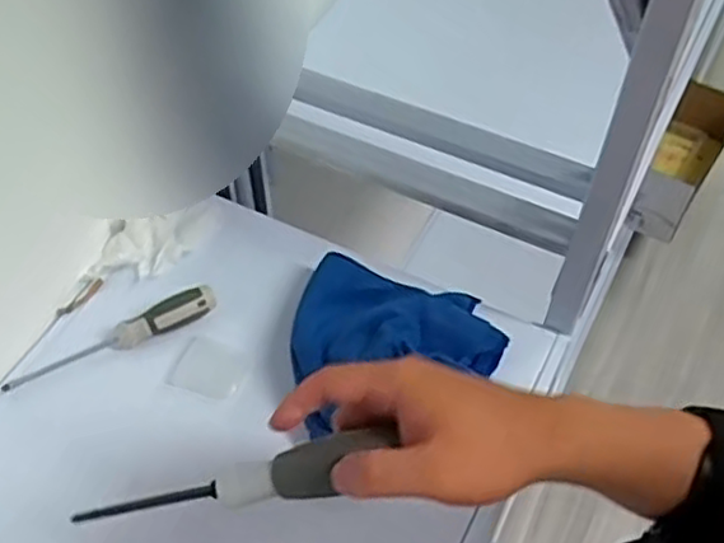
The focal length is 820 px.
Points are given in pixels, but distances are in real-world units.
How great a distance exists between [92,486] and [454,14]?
1.517ft

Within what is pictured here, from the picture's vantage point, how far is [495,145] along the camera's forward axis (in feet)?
2.336

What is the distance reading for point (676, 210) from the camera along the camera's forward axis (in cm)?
179.6

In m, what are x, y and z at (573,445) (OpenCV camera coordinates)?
(0.103, 0.086, 0.400)

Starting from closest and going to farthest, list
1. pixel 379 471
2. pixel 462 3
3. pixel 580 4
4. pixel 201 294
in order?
pixel 379 471, pixel 580 4, pixel 462 3, pixel 201 294

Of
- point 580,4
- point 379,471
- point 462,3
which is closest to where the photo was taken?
point 379,471

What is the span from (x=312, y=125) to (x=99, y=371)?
0.933 ft

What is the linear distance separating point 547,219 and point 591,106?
9.4 centimetres

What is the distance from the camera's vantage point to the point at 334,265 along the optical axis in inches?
27.90

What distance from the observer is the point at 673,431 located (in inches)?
16.40

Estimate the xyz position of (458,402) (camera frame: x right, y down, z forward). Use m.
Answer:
(0.049, 0.066, 0.411)

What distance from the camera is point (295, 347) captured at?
65.0 cm

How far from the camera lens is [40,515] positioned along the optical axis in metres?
0.604

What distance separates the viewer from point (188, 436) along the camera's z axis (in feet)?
2.153

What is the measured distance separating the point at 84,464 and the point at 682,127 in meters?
1.748

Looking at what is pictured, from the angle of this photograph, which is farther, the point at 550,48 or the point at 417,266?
the point at 417,266

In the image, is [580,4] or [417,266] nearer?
[580,4]

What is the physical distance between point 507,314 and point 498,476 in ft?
1.120

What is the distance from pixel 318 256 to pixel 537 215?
212mm

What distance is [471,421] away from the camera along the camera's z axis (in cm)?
40.3

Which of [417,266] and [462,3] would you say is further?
[417,266]

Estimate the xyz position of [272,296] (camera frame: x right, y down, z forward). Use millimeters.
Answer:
(-80, 23, 733)

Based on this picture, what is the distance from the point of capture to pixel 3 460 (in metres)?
0.628
